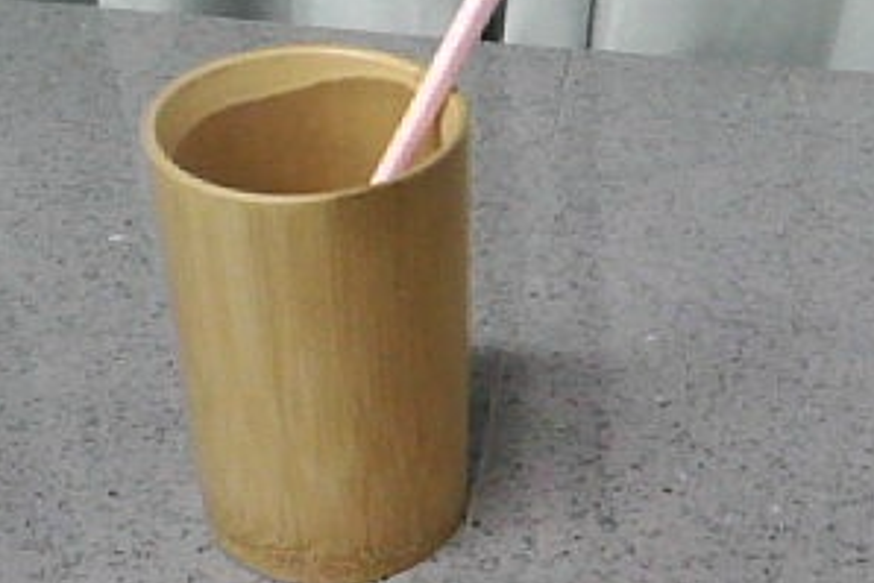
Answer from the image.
what is distance of the bamboo holder at (315, 314) to the camera
(Unit: cm) Digits only. -> 34.8
How big is the bamboo holder at (315, 314) along its longest side (cm)? Digits only. -> 14.7
Wider than 10cm? I mean the bamboo holder at (315, 314). -> No
